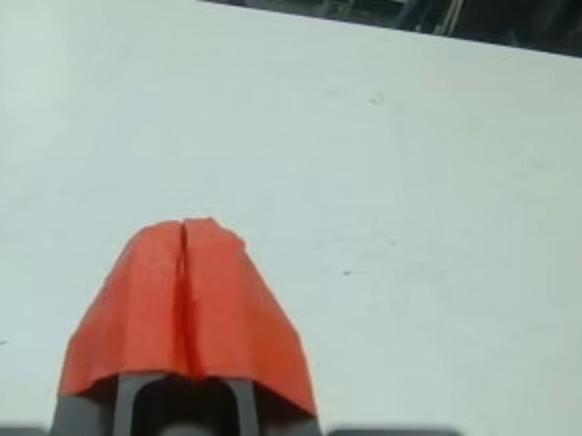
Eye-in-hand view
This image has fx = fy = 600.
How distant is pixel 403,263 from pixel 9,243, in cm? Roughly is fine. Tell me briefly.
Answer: roughly 18 cm
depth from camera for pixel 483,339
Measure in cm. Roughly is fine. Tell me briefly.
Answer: Maybe 25 cm.
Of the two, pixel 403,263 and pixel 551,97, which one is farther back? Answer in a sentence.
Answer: It would be pixel 551,97.
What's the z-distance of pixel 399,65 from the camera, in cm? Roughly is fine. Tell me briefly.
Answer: Maybe 54 cm.
